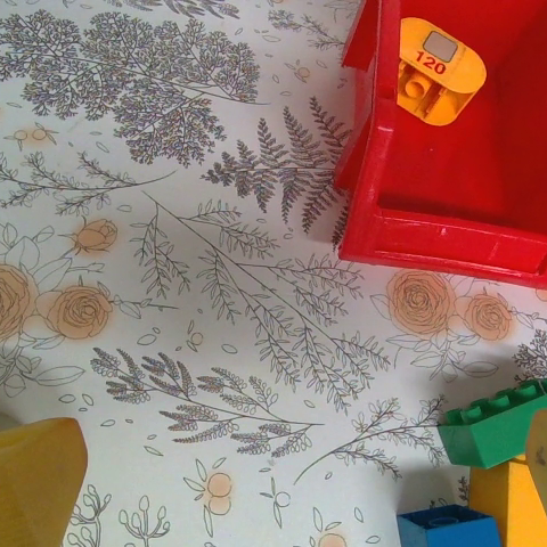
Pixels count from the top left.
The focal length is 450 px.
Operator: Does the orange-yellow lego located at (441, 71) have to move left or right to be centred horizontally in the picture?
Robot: left
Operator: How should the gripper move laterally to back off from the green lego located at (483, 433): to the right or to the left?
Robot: left
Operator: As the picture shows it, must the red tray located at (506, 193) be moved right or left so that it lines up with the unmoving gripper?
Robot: left
